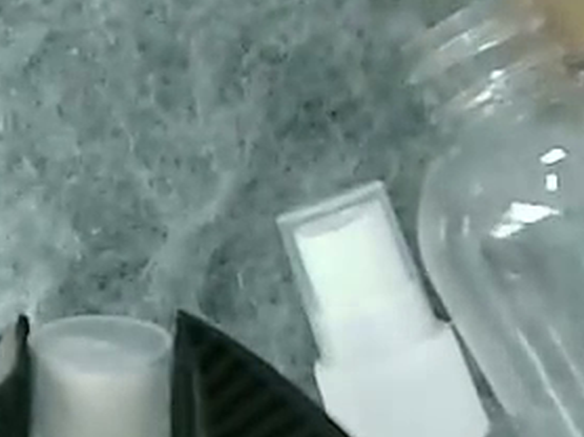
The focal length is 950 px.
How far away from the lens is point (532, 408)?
0.155 metres

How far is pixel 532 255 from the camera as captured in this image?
0.153m

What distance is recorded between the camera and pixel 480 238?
0.499ft

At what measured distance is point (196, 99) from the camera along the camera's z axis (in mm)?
146

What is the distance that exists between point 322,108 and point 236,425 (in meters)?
0.057

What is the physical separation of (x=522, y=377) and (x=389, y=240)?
0.033 m

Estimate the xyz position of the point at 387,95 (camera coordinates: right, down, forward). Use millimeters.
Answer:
(14, -19, 149)

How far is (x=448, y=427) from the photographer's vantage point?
0.135 m

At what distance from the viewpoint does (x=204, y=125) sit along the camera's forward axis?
5.77 inches

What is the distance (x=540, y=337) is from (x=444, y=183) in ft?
0.092

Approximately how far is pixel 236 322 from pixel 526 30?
61 millimetres

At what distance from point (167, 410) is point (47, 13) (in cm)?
6.4

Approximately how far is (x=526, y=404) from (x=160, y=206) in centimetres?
6.5

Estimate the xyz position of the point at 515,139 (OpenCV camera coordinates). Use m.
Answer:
(0.034, -0.012, 0.151)

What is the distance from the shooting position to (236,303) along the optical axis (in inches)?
5.87

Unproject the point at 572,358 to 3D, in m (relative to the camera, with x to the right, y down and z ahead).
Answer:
(0.043, 0.022, 0.155)

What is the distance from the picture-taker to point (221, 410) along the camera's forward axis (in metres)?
0.113

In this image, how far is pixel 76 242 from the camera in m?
0.146
